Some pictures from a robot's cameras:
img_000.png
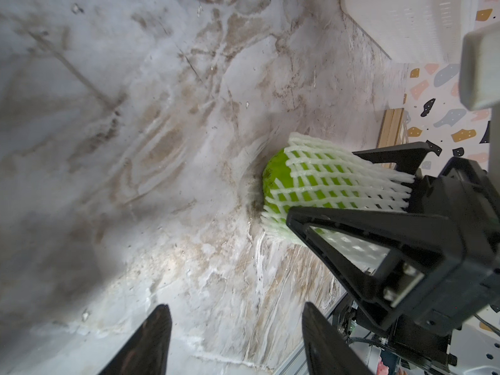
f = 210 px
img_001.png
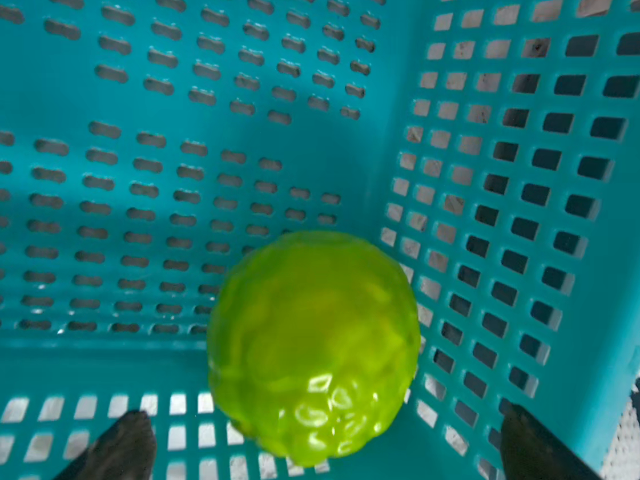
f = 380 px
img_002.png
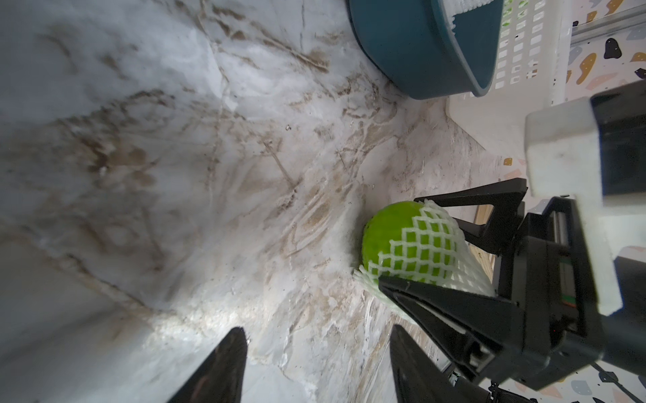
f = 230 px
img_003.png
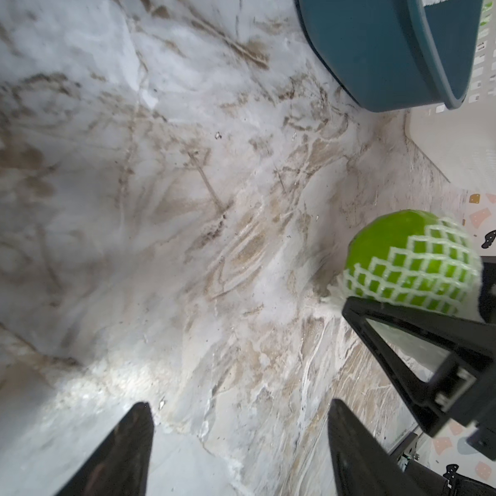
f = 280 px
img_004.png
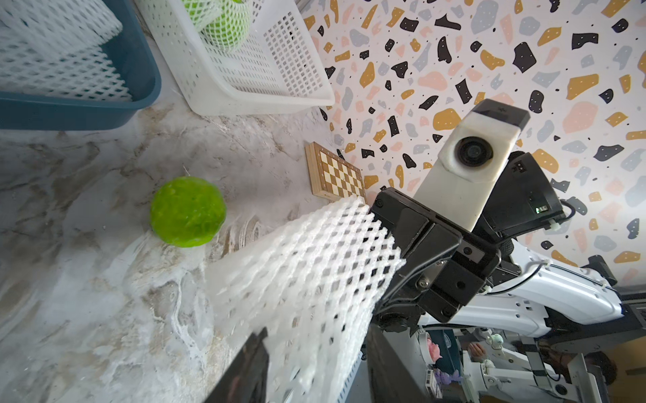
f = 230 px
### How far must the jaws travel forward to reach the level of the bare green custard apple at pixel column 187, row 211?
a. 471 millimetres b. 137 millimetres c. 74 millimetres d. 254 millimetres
b

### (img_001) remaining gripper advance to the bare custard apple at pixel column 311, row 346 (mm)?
18 millimetres

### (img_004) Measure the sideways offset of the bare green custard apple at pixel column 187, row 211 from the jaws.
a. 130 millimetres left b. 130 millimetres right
a

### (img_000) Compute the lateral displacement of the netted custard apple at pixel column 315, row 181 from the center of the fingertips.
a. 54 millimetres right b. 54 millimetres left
a

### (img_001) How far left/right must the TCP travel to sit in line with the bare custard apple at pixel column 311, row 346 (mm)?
5 millimetres left

